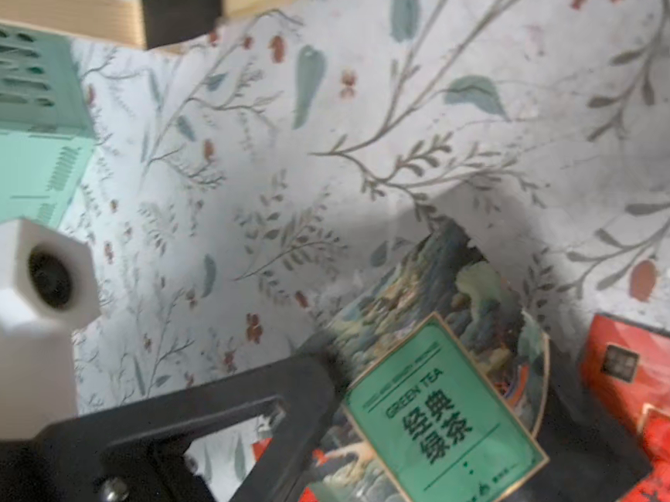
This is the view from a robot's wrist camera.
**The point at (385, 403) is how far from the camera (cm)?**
It's 14.1 centimeters away.

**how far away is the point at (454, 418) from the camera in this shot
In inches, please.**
It's about 5.3 inches away.

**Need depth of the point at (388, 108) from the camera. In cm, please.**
Around 20.6 centimeters.

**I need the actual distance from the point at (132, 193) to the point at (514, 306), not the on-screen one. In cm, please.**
Around 32.0 centimeters.

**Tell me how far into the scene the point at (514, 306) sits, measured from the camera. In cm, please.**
14.5 centimeters, roughly.

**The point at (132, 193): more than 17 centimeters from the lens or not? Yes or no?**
yes

